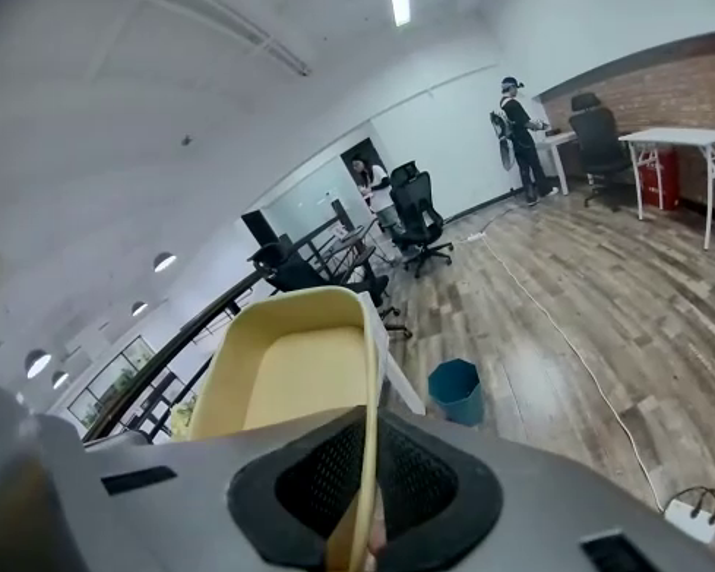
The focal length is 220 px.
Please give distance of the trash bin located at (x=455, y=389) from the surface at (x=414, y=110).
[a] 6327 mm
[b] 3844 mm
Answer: [b]
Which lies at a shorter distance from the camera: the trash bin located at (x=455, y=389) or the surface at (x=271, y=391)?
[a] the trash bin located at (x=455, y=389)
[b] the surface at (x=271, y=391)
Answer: [b]
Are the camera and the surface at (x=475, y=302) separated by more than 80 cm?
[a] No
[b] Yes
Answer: [b]
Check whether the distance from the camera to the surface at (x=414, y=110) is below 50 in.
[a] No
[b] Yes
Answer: [a]
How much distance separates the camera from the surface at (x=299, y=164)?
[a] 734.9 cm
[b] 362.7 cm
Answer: [b]
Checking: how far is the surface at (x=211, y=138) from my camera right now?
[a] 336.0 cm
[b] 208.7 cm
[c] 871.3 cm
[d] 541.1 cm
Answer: [a]
